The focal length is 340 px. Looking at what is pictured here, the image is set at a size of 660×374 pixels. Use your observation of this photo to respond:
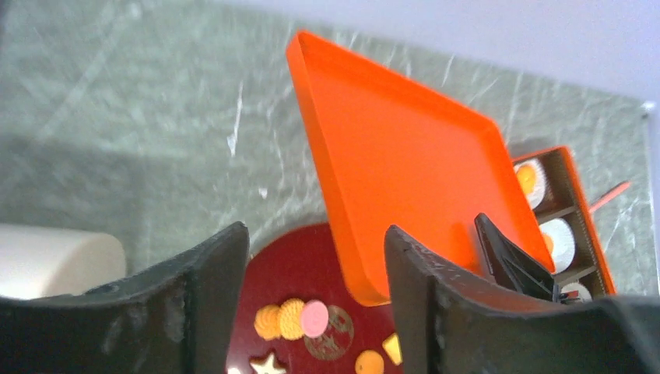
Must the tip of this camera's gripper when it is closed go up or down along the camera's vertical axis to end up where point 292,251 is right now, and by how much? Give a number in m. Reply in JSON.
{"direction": "down", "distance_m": 0.066}

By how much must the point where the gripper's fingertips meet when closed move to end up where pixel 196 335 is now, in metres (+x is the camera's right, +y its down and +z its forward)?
(-0.031, 0.023, -0.056)

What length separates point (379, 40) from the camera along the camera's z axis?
54.3 centimetres

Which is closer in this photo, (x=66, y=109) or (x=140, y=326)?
(x=140, y=326)

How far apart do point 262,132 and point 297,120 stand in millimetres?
54

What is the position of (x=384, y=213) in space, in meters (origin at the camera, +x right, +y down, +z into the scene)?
(0.038, 0.016, 0.232)

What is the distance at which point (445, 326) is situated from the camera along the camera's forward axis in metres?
0.072

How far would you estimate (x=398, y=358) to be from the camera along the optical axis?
0.473 m

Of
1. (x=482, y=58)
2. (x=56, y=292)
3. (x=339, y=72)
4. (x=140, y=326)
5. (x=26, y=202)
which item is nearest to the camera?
(x=140, y=326)

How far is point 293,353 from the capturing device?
0.439m

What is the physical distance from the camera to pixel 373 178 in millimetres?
242

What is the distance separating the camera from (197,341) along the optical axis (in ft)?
0.306

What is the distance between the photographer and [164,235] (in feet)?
1.367

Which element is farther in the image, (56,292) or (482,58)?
(482,58)

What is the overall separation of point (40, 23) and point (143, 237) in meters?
0.289

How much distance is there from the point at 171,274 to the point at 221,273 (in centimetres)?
2.6

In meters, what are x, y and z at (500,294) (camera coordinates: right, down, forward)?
(0.038, 0.024, 0.075)

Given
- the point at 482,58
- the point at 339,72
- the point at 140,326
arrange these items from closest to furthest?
1. the point at 140,326
2. the point at 339,72
3. the point at 482,58

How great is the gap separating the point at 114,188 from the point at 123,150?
0.049 meters

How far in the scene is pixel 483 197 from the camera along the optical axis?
13.34 inches

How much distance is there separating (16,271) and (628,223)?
90.5 cm

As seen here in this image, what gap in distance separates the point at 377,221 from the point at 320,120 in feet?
0.249

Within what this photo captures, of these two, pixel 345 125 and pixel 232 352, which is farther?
pixel 232 352

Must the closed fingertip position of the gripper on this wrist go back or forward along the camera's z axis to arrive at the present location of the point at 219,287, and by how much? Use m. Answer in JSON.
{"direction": "back", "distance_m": 0.038}

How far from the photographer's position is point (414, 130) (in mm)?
307

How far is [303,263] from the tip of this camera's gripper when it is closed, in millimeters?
321

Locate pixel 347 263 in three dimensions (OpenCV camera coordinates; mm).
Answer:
(10, 40, 181)
